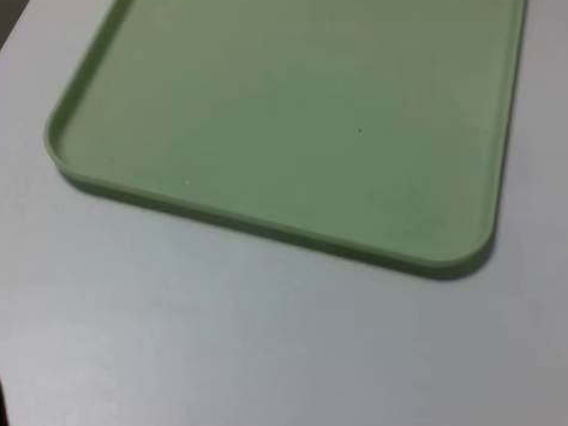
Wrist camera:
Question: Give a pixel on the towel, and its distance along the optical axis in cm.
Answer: I can't find the towel in this picture.

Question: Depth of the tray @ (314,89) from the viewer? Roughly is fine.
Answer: Approximately 47 centimeters.

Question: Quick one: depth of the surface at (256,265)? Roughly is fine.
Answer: Somewhere near 40 centimeters.

